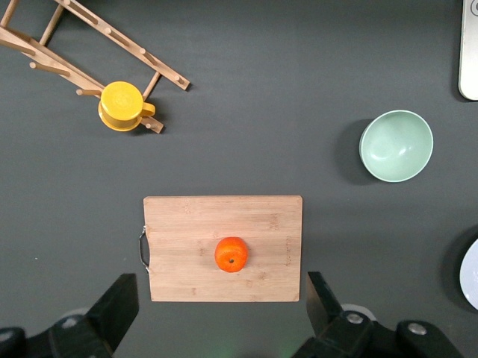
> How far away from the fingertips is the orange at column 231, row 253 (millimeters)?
Roughly 405 mm.
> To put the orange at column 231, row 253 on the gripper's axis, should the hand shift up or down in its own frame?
Down.
